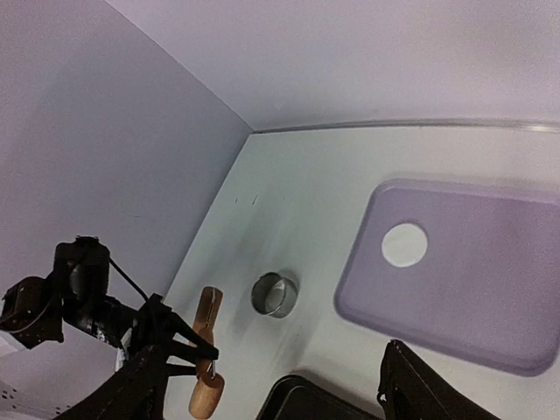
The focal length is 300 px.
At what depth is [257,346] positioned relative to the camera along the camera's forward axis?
46.0cm

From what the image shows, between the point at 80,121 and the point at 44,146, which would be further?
the point at 80,121

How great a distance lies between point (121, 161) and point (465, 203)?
65.4 cm

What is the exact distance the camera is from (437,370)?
0.923 ft

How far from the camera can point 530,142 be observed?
317 millimetres

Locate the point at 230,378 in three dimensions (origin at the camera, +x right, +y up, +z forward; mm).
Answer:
(-74, -288, 458)

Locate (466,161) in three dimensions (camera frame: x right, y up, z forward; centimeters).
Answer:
(28.5, 7.3, 37.9)

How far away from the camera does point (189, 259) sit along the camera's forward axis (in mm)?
704

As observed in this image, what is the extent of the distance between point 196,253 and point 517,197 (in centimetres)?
65.0

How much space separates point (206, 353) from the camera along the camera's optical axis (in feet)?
1.074

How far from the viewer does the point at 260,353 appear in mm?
450

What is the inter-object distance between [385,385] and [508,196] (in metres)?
0.362

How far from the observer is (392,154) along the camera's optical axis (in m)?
0.475

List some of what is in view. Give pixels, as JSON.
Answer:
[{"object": "metal ring", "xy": [273, 295]}]

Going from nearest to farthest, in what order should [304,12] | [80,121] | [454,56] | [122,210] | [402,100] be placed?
1. [454,56]
2. [304,12]
3. [402,100]
4. [80,121]
5. [122,210]

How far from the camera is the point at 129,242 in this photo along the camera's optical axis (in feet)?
2.087

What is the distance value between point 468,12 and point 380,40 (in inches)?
5.53

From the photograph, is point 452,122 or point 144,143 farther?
point 144,143
